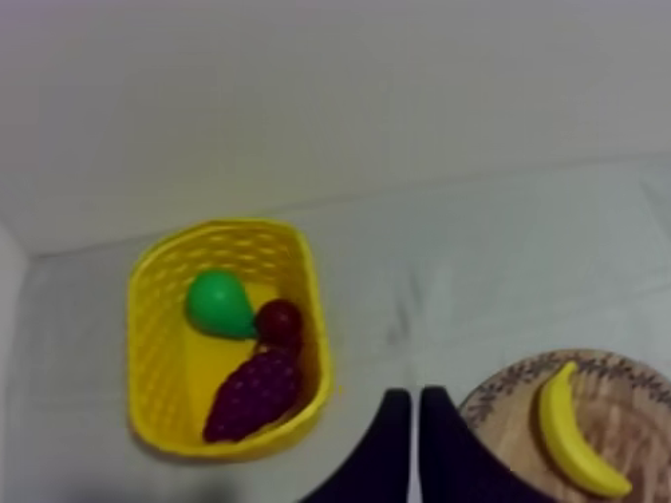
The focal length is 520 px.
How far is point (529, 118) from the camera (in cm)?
62.0
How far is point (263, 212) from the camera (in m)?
0.654
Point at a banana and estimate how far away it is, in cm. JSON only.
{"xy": [564, 435], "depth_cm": 48.0}
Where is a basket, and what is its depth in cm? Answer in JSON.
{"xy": [154, 363], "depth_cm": 45.8}
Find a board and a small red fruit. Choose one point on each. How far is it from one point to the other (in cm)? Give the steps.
Board: pixel (648, 427), depth ≈ 49.2 cm
Small red fruit: pixel (277, 321), depth ≈ 52.9 cm
Gap across the image ≈ 41.2 cm
Depth gap = 52.9 − 49.2 = 3.7 cm
Straight-line distance = √(gap across the image² + depth gap²) = √(41.2² + 3.7²) = 41.4 cm
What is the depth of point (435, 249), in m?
0.637
